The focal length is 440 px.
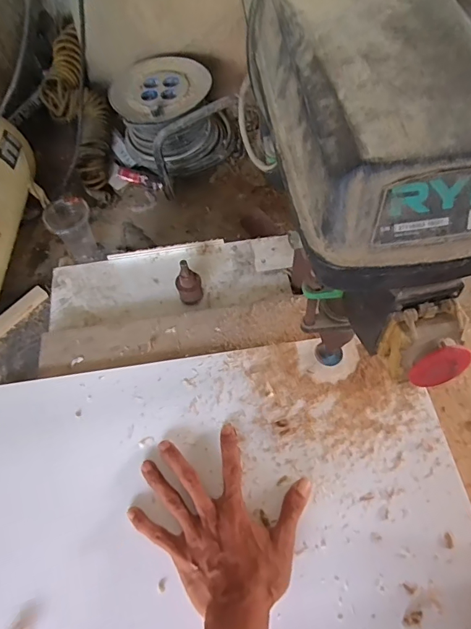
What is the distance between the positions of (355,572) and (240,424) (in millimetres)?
186

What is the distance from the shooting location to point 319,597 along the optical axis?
429 mm

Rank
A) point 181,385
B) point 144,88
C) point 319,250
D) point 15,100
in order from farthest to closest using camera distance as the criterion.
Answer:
point 15,100
point 144,88
point 181,385
point 319,250

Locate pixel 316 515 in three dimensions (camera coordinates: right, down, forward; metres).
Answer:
(0.084, 0.210, 0.465)

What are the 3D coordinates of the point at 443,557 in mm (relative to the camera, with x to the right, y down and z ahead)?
(207, 241, 441)

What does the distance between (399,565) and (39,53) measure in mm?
1336

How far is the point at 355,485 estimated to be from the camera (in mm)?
478

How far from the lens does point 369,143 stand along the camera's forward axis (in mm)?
235

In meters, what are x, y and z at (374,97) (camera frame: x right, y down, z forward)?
(0.078, -0.122, 0.251)

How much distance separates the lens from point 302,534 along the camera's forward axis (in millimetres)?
457

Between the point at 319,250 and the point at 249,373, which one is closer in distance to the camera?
the point at 319,250

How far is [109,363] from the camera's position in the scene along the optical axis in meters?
0.569

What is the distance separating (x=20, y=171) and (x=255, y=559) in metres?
0.856

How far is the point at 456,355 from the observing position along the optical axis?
283mm

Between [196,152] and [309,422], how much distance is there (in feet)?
2.371

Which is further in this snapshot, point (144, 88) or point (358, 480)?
point (144, 88)

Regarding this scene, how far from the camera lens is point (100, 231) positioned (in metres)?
0.992

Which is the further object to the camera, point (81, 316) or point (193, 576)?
point (81, 316)

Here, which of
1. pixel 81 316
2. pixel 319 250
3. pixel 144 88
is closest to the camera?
pixel 319 250

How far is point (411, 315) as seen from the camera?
28.7 centimetres

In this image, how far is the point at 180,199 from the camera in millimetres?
1019

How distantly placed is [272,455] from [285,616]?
149 millimetres

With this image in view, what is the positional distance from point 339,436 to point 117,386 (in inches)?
10.69
